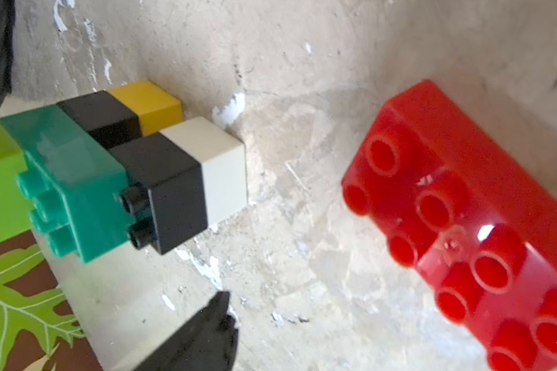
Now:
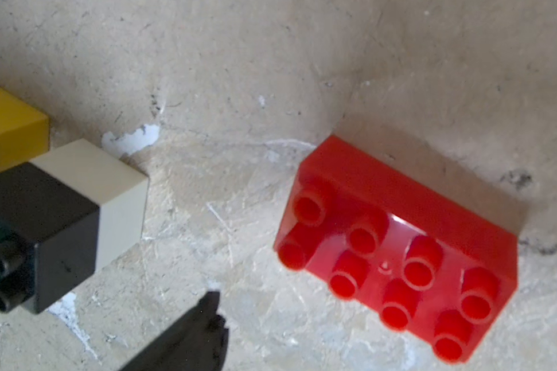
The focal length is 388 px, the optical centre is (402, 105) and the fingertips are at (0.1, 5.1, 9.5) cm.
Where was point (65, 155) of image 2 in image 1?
[183, 125]
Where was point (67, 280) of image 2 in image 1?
[187, 231]
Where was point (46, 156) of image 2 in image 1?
[171, 127]
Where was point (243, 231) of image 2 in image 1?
[315, 188]
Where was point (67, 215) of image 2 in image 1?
[173, 168]
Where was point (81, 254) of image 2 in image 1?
[195, 209]
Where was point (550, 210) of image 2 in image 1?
out of view
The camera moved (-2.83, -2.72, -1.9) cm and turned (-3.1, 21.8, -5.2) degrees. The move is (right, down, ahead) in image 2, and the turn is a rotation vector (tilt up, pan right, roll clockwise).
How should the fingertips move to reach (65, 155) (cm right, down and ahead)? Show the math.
Same point in image 1: (183, 125)
Lens distortion: small
Without the rotation = (183, 125) rotated by (3.1, -21.8, 5.2) degrees = (-81, 71)
Shift in x = -81 - 65 = -146 px
Pixels from centre = -81 - 402 = -483 px
Depth = (focal length * move right - pixels from centre * move ahead) / shift = (388 * (-2.83) - (-483) * (-1.9)) / (-146) = (-1098.04 - 917.7) / (-146) = -2015.74 / (-146) = 13.8 cm
Right of the camera ≈ -12.0 cm
Down from the camera ≈ 1.6 cm
Offset = (right, down, depth) - fingertips = (-12.0, 1.6, 13.8) - (0.1, 5.1, 9.5) = (-12.1, -3.5, 4.3) cm
Is that point where the fingertips would close? no
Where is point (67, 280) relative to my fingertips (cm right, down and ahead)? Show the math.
Same point in image 1: (187, 231)
Lens distortion: small
Without the rotation = (187, 231) rotated by (3.1, -21.8, 5.2) degrees = (-82, 216)
Shift in x = -82 - 67 = -149 px
Pixels from centre = -82 - 402 = -484 px
Depth = (focal length * move right - pixels from centre * move ahead) / shift = (388 * (-2.83) - (-484) * (-1.9)) / (-149) = (-1098.04 - 919.6) / (-149) = -2017.64 / (-149) = 13.5 cm
Right of the camera ≈ -11.7 cm
Down from the camera ≈ 5.7 cm
Offset = (right, down, depth) - fingertips = (-11.7, 5.7, 13.5) - (0.1, 5.1, 9.5) = (-11.8, 0.6, 4.0) cm
Is that point where the fingertips would close? no
